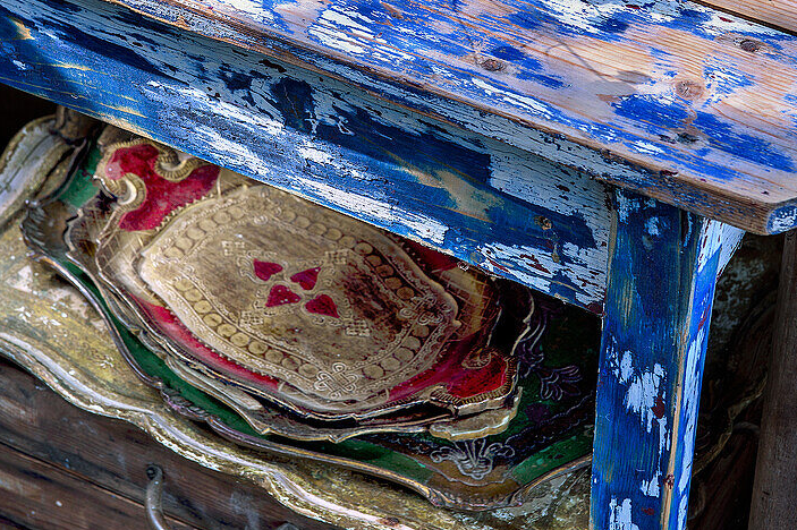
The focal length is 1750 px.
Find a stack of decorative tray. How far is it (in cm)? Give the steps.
Pixel: (316, 330)
Edge pixels: (32, 205), (586, 444)
Size in pixels = √((586 - 32)² + (444 - 205)²) = 603 px
Physical size ≈ 38.8 cm
Distance from the camera = focal length · physical size / size in pixels = 1750 · 38.8 / 603 = 112.6 cm
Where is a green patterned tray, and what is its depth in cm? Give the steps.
Pixel: (393, 455)
Edge pixels: (30, 241), (588, 451)
Size in pixels = √((588 - 30)² + (451 - 241)²) = 596 px
Physical size ≈ 37.0 cm
Distance from the camera = focal length · physical size / size in pixels = 1750 · 37.0 / 596 = 108.6 cm
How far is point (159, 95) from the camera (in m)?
0.975
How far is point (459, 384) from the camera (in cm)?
108.1
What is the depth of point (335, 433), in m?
1.064
